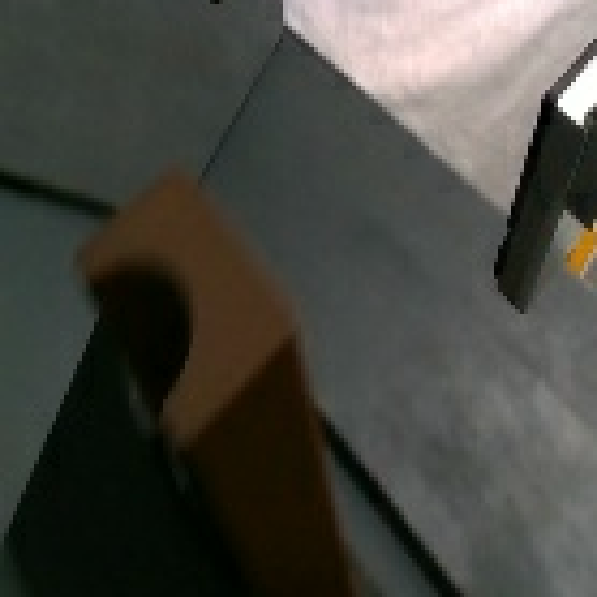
How much is the distance from the surface at (573,466) to the surface at (423,345)? No need to be exact. -> They're about 11 centimetres apart.
Give an estimate of the distance between the surface at (208,156) and the surface at (178,225). No need to be exact. -> I get 41 centimetres.
The surface at (517,27) nearer to the lens than the surface at (414,521)? -> Nope
How far off is the surface at (208,156) from whoever took this picture? No need to be exact. -> Somewhere near 54 centimetres.
